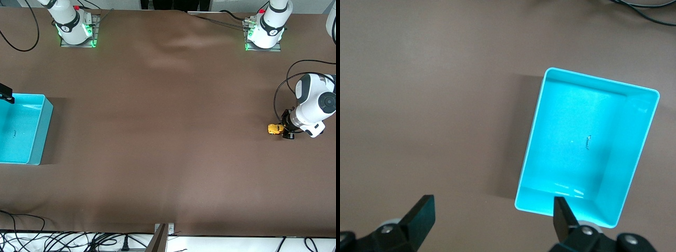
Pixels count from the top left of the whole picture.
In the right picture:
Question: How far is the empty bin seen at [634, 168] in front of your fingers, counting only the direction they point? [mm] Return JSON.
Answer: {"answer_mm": 275}

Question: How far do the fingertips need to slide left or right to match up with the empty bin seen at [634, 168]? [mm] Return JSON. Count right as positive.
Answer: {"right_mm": 291}

